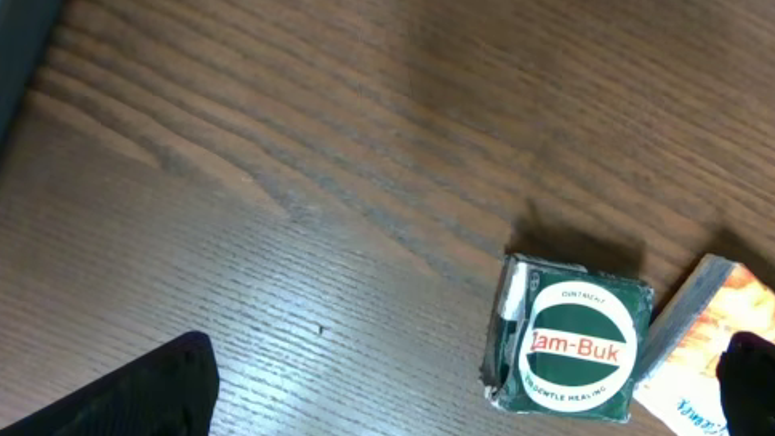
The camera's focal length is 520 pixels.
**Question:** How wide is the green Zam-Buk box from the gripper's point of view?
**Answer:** About 2.4 inches.

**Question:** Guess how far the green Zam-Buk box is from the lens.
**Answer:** That's 8.4 inches.

